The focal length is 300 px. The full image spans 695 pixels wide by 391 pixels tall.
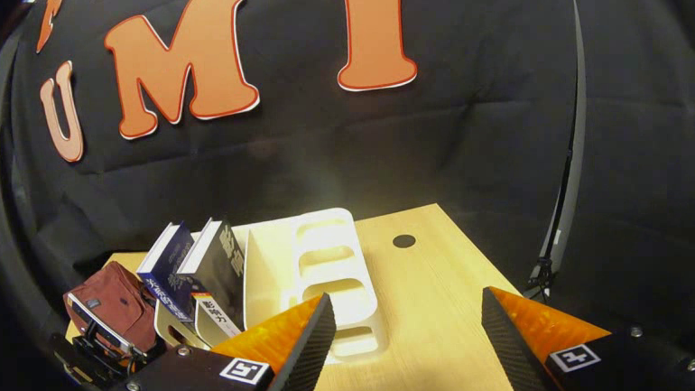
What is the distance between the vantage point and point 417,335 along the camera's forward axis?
409mm

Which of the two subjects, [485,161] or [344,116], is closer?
[344,116]

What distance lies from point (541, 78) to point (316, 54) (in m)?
0.56

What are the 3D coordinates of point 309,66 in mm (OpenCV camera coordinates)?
(-82, -275, 498)

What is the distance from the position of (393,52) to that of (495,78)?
26.5 cm

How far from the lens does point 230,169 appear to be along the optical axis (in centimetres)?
60.3

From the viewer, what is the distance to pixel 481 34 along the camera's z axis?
1.628ft

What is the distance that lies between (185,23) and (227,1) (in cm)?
9.5

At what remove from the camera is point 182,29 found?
1.314ft

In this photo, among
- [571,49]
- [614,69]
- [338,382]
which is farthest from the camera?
[571,49]

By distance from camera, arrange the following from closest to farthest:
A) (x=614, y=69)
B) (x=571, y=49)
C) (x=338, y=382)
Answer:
1. (x=338, y=382)
2. (x=614, y=69)
3. (x=571, y=49)

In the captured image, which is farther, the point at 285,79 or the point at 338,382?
the point at 285,79

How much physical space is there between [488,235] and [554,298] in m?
0.46

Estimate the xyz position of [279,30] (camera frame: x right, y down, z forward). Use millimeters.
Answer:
(-142, -341, 447)

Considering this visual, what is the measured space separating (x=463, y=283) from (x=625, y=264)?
56.8 cm

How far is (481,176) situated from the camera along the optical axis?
2.370ft

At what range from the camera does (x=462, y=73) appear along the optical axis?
548mm

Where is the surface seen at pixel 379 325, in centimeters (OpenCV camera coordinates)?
(3.6, 19.8, 34.9)

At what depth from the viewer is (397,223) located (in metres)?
0.73

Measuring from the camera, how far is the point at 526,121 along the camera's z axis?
0.62 m

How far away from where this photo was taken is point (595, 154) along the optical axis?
1.845 ft

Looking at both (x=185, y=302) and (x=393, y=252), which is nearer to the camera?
(x=185, y=302)

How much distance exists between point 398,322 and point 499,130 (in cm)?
56.7
